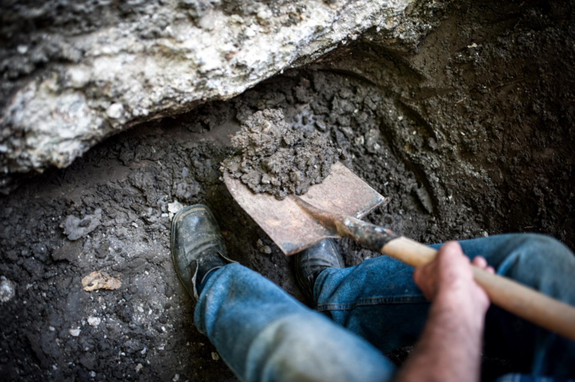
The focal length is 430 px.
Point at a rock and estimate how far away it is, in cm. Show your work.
Position in the image: (100, 281)
Opposite edges: (81, 281), (121, 281)
Size in pixels = 121 - 81 = 40 px
Physical size ≈ 7.2 cm
Distance from the camera = focal length × physical size / size in pixels = 430 × 7.2 / 40 = 77.4 cm
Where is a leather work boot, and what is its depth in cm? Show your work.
Position in the image: (196, 246)
Opposite edges: (195, 204), (196, 301)
Size in pixels = √((196 - 195)² + (301 - 204)²) = 97 px
Physical size ≈ 18.6 cm
Distance from the camera = focal length × physical size / size in pixels = 430 × 18.6 / 97 = 82.5 cm
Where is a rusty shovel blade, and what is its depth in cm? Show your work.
Position in the image: (296, 217)
Opposite edges: (249, 215), (386, 198)
Size in pixels = √((386 - 249)² + (215 - 198)²) = 138 px
Physical size ≈ 24.4 cm
Distance from the camera = focal length × physical size / size in pixels = 430 × 24.4 / 138 = 76.0 cm
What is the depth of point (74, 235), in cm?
76.8
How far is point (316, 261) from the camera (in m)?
0.847
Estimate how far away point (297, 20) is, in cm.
69.2
